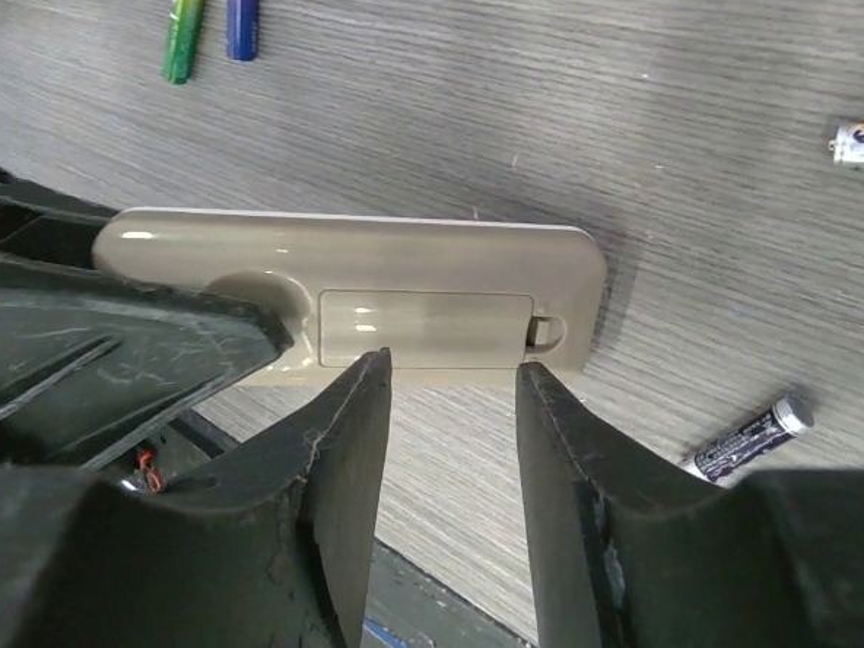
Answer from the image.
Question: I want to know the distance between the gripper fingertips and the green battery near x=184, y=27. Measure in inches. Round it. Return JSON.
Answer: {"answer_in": 7}

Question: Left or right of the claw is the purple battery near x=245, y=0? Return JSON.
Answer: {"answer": "left"}

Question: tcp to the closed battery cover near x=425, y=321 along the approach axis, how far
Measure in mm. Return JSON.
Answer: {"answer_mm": 19}

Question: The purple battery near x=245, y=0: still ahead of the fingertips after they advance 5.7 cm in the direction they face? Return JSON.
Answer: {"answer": true}

